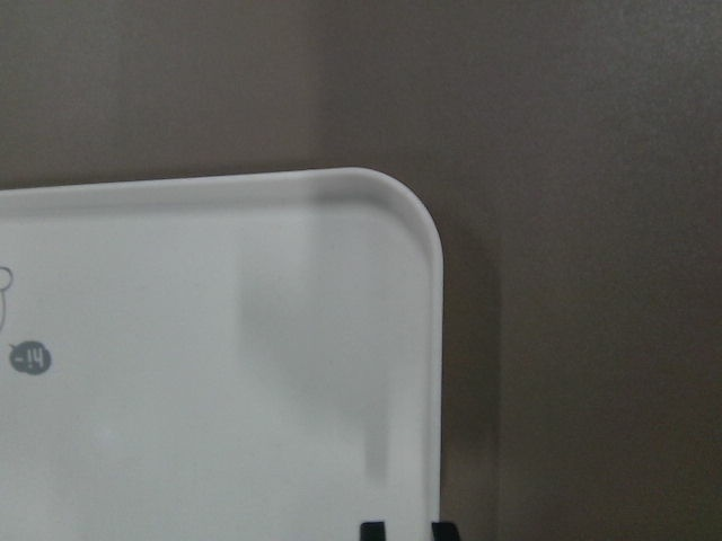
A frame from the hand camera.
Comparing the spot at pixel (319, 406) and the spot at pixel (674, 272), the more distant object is the spot at pixel (319, 406).
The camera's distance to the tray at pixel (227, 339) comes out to 0.216 m.
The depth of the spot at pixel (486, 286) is 0.188 m.
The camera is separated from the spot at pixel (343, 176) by 0.201 m.
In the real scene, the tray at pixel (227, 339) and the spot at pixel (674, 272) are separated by 0.166 m, point to point.
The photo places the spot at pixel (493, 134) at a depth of 0.190 m.
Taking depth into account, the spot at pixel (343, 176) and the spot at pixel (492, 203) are 0.057 m apart.
